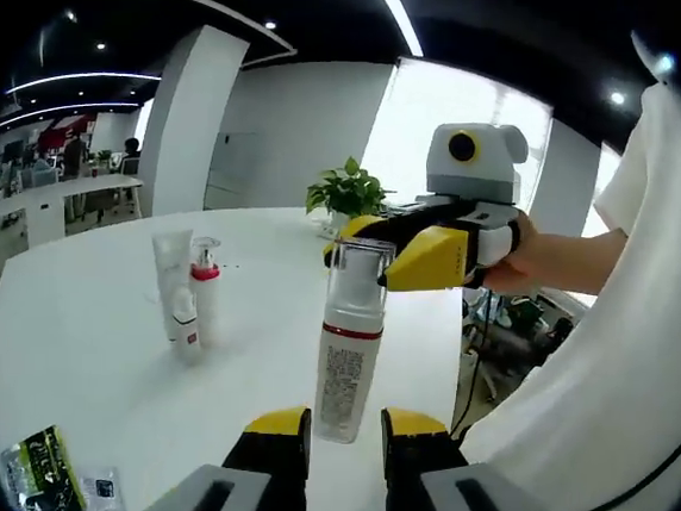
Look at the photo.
- If the tube located at (170, 244) is struck on the side facing away from the bottle located at (353, 318), which way does it get knocked from the camera's view, right or left?
- Right
- If a card slides sideways across the lens and the bottle located at (353, 318) is still visible after the tube located at (170, 244) is hidden, which side did the card come from, left or right?
- Left
- A shout from the camera bounces off each object. Which of the tube located at (170, 244) or the bottle located at (353, 318) sends its echo back quicker?
- The bottle
